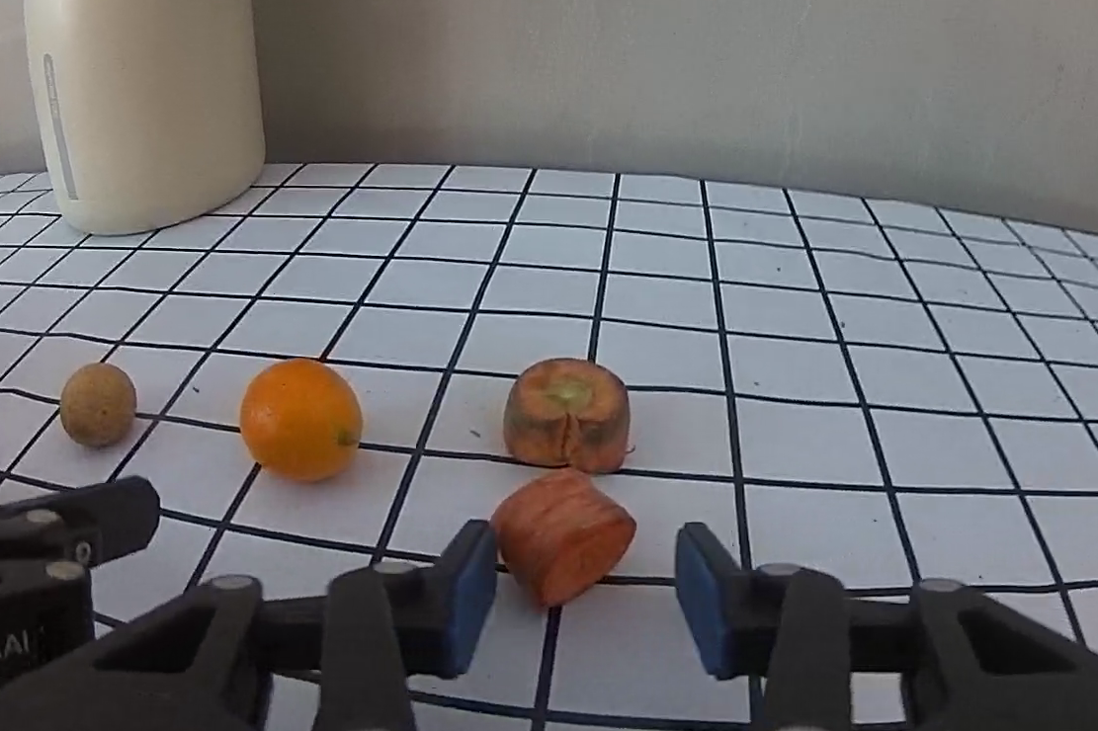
Cutting a strip off one side of this photo to lose the orange carrot chunk but keep the small brown round fruit near (97, 405), which side should I cut, right or left?
A. right B. left
A
Would moving the small brown round fruit near (97, 405) a bit to the left, as the camera sees it, bring it sideways closer to the orange carrot chunk?
A. no B. yes
A
